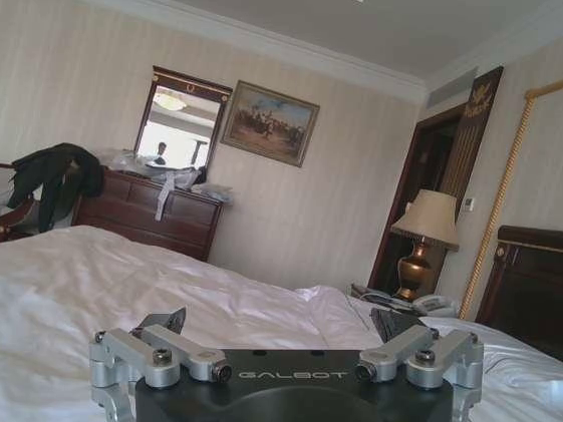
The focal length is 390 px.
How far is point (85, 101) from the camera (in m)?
3.671
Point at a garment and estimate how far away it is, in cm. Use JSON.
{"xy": [67, 171], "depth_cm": 302.0}
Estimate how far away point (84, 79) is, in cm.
365.7
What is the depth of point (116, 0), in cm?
361.9
